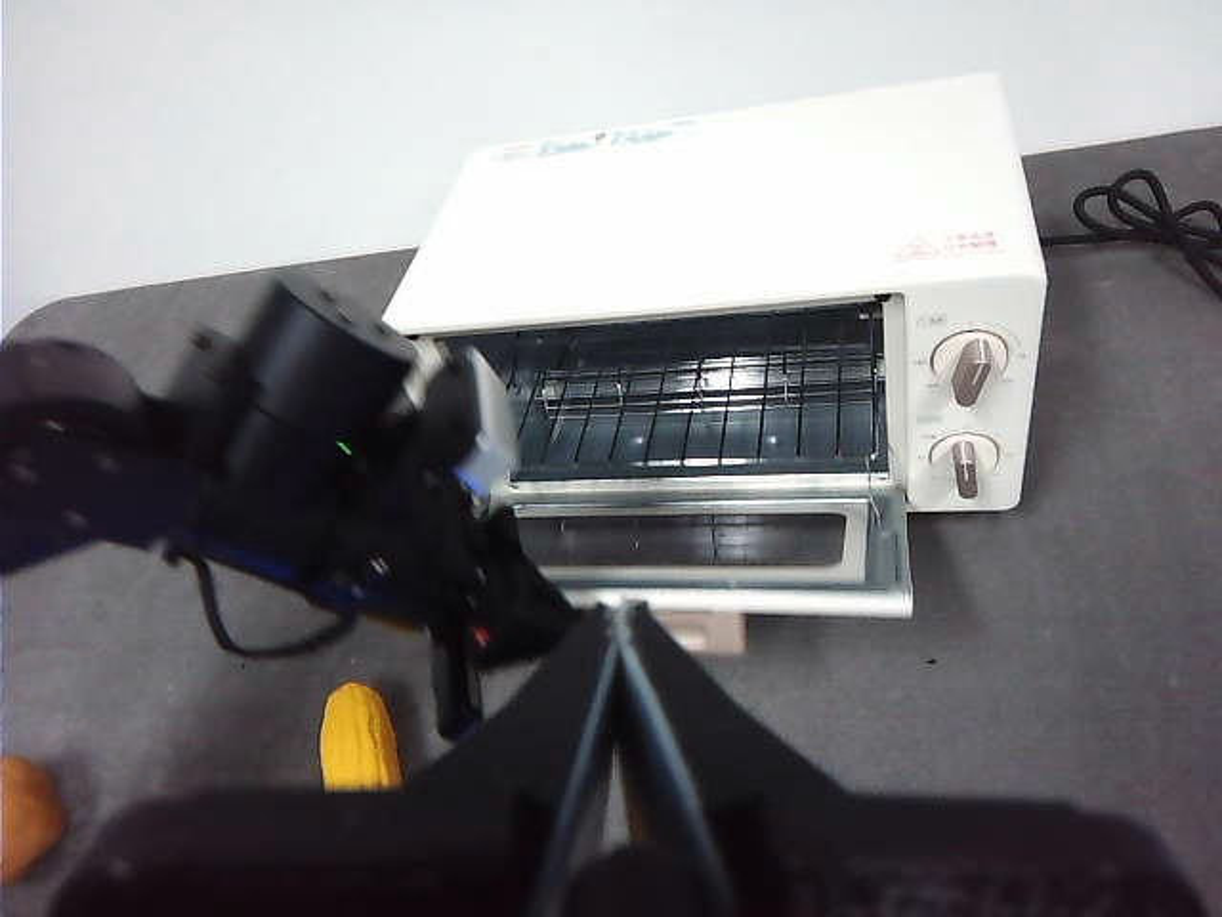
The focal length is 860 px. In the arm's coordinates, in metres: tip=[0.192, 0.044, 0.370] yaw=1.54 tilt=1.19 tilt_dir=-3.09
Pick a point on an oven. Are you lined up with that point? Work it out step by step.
Oven: at (724, 190)
Going straight down, the gripper lands: below the image
Gap right in the image ≈ 0.031 m
Gap up in the image ≈ 0.404 m
Image right, in the arm's axes = (cos(yaw), sin(yaw)) = (cos(1.54), sin(1.54)) = (0.031, 1.000)
Image up, in the arm's axes = (-sin(yaw), cos(yaw)) = (-1.000, 0.031)
Move = gap right × image right + gap up × image up = 0.031 × (0.031, 1.000) + 0.404 × (-1.000, 0.031) = (-0.403, 0.044) m
Goal = tip + move = (0.192, 0.044) + (-0.403, 0.044) = (-0.211, 0.088) m
Length of the move = √((-0.403)² + 0.044²) = 0.405 m
Lined up (within 0.02 m)? 0.405 ≥ 0.02, so no
